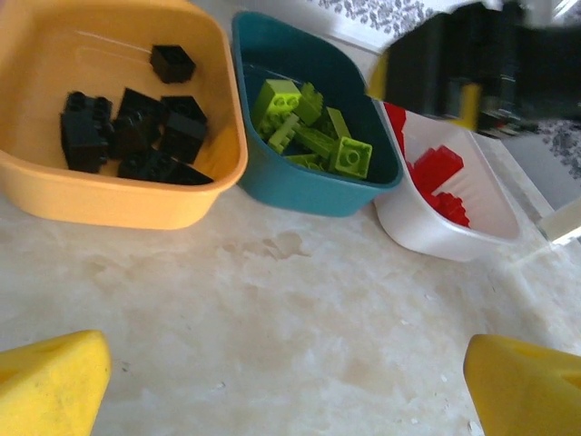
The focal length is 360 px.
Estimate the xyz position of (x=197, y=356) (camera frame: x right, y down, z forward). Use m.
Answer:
(-0.055, 0.086, 0.225)

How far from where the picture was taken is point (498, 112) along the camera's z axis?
0.20 meters

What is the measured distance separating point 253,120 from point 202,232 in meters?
0.14

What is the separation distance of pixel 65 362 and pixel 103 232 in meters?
0.19

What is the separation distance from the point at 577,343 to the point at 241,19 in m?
0.54

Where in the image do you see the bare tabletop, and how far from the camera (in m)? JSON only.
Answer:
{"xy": [272, 299], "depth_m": 0.274}

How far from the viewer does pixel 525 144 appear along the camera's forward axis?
75.8cm

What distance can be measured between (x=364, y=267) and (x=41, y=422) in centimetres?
29.5

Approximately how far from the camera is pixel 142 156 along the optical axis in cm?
26.7

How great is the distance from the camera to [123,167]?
0.838 feet

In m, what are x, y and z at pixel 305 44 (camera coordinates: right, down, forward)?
(0.026, -0.216, 0.435)

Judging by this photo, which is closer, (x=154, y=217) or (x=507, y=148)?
(x=154, y=217)

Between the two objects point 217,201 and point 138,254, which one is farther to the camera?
point 217,201

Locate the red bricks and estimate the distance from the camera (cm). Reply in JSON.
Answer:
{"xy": [439, 183], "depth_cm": 42.8}

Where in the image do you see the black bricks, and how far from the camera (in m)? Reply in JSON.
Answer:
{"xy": [135, 127], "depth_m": 0.256}

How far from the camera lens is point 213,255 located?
27.3 cm

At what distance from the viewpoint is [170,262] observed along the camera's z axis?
0.25m

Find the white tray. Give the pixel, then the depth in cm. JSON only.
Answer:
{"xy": [490, 218], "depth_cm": 41.9}

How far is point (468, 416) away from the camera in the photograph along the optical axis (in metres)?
0.29

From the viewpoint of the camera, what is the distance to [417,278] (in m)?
0.36

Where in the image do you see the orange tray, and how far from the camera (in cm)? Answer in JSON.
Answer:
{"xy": [110, 203], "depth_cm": 21.2}

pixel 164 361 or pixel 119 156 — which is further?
pixel 119 156
